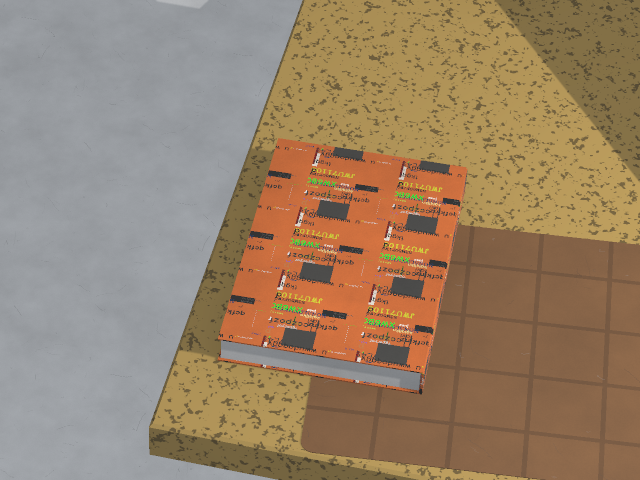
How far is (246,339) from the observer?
1422 mm

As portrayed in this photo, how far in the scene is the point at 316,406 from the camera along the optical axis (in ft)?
4.634

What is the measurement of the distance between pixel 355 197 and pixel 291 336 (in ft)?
0.430

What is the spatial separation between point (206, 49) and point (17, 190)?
0.307 meters

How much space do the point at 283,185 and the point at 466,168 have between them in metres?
0.123

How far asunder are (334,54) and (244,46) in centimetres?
101.5

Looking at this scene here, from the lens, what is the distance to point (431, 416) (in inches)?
55.52

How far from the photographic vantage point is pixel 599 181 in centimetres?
156.4

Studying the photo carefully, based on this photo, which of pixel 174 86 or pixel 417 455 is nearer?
pixel 417 455

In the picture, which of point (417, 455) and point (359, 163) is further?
point (359, 163)

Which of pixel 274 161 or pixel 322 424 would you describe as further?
pixel 274 161

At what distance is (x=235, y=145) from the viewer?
2535 mm

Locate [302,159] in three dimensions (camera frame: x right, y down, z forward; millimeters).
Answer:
(-12, -53, 1539)

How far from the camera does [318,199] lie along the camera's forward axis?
1.512m

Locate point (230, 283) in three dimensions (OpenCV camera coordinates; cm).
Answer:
(-5.7, 2.8, 148.4)

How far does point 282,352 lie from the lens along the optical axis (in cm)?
142.3

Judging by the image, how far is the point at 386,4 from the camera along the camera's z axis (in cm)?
168.9
